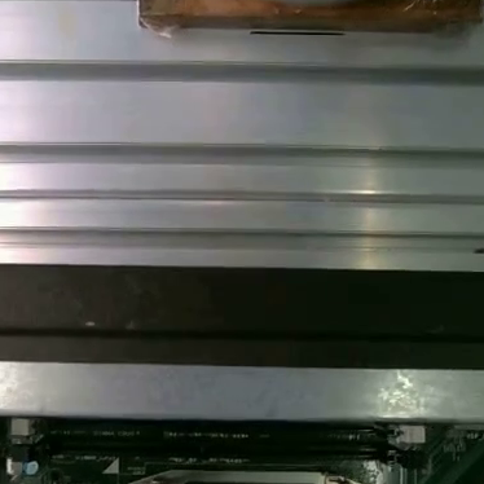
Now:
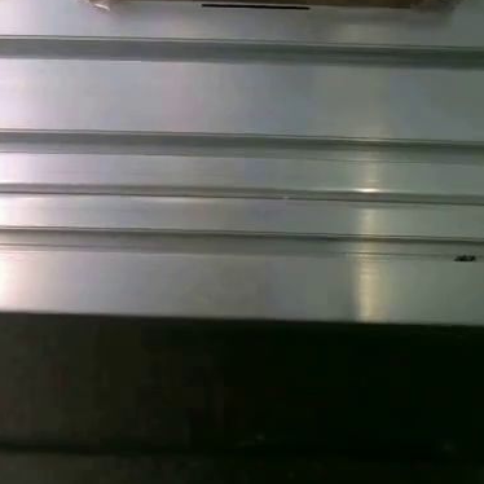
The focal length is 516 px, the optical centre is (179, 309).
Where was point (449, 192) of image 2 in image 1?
[465, 197]
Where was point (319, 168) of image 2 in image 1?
[346, 178]
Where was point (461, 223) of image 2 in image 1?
[476, 226]
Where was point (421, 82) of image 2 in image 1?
[438, 97]
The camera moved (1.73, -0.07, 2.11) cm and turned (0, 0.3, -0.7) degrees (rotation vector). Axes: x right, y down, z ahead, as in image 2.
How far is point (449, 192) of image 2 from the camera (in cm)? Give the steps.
Same point in image 1: (465, 197)
Lens distortion: small
Without the rotation = (465, 197) rotated by (0, -0.3, 0.7) degrees = (463, 201)
Disparity in x = 463 - 449 = 14 px
Pixels from centre = 463 - 179 = 284 px
Depth = (focal length · move right - pixels from centre · move ahead) / disparity = (516 · 1.73 - 284 · 2.11) / 14 = (892.68 - 599.24) / 14 = 293.44 / 14 = 21.0 cm
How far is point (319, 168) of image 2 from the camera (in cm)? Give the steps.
Same point in image 1: (346, 178)
Lens distortion: small
Without the rotation = (346, 178) rotated by (0, -0.3, 0.7) degrees = (345, 180)
Disparity in x = 345 - 319 = 26 px
Pixels from centre = 345 - 179 = 166 px
Depth = (focal length · move right - pixels from centre · move ahead) / disparity = (516 · 1.73 - 166 · 2.11) / 26 = (892.68 - 350.26) / 26 = 542.42 / 26 = 20.9 cm
